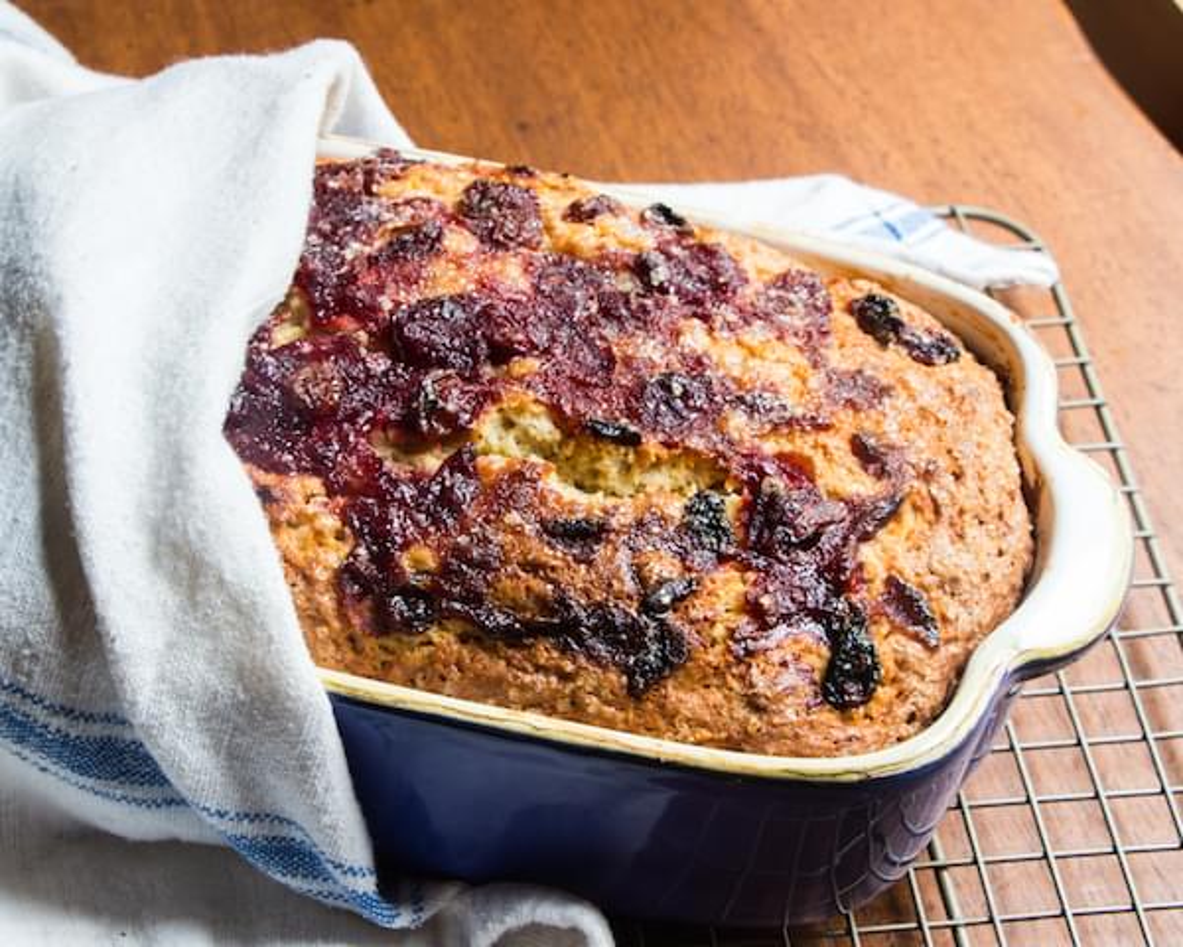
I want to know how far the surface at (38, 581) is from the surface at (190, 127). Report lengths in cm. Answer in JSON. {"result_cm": 11.7}
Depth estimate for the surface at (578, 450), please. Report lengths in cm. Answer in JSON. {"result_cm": 51.3}
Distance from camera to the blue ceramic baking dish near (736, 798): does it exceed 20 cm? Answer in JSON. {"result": true}
